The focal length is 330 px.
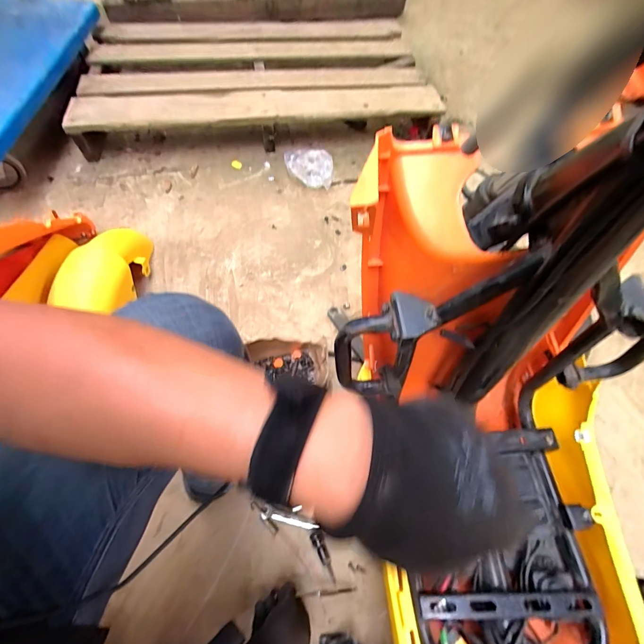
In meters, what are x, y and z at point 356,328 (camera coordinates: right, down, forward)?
(0.034, 0.006, 0.327)

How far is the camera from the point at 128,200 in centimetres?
96.3

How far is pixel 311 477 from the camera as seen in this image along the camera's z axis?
5.55 inches

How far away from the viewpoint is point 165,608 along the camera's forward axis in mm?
546

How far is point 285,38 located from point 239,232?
0.795 meters

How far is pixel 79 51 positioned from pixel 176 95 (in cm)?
47.7

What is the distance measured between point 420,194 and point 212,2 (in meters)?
1.466

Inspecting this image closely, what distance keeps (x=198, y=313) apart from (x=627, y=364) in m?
0.482

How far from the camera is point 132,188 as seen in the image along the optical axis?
0.974 metres

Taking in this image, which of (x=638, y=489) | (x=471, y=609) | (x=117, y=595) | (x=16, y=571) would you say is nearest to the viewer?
(x=16, y=571)

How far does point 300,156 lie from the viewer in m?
1.019

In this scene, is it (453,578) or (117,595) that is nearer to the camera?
(453,578)

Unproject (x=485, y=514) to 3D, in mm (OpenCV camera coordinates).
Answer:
(79, 93, 159)

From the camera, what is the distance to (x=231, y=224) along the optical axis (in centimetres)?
93.1

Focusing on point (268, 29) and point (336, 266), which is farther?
point (268, 29)

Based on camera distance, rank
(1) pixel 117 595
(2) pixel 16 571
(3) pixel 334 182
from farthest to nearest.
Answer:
(3) pixel 334 182 → (1) pixel 117 595 → (2) pixel 16 571

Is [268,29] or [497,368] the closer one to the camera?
[497,368]

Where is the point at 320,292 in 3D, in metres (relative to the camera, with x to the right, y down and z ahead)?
(-0.003, -0.076, 0.842)

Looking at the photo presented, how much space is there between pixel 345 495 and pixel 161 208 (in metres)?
1.020

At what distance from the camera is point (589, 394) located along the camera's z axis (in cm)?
46.0

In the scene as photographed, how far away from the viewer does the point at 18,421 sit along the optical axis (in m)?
0.172

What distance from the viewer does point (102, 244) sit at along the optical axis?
0.731 meters

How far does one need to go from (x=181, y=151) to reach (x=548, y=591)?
1.309 metres
